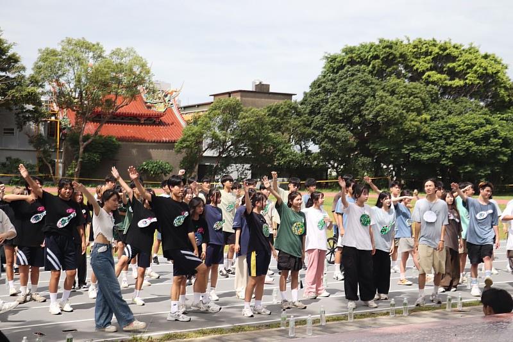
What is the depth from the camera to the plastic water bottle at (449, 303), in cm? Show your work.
Edges: (449, 294), (448, 310)
Actual span across the line of sight ≈ 25.1 cm
Span in pixels = √((449 − 448)² + (310 − 294)²) = 16 px
Focal length ≈ 620 px
Depth = focal length × actual span / span in pixels = 620 × 25.1 / 16 = 972.6 cm
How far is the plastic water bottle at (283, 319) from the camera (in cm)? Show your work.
Edges: (283, 309), (283, 328)
Actual span across the line of sight ≈ 24.7 cm
Span in pixels = 328 − 309 = 19 px
Depth = focal length × actual span / span in pixels = 620 × 24.7 / 19 = 806.0 cm
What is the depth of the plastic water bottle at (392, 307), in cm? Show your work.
Edges: (392, 298), (392, 316)
Actual span across the line of sight ≈ 27.0 cm
Span in pixels = 316 − 298 = 18 px
Depth = focal length × actual span / span in pixels = 620 × 27.0 / 18 = 930.0 cm
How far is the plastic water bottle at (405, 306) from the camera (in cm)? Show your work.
Edges: (405, 297), (405, 315)
Actual span across the line of sight ≈ 27.8 cm
Span in pixels = 315 − 297 = 18 px
Depth = focal length × actual span / span in pixels = 620 × 27.8 / 18 = 957.6 cm
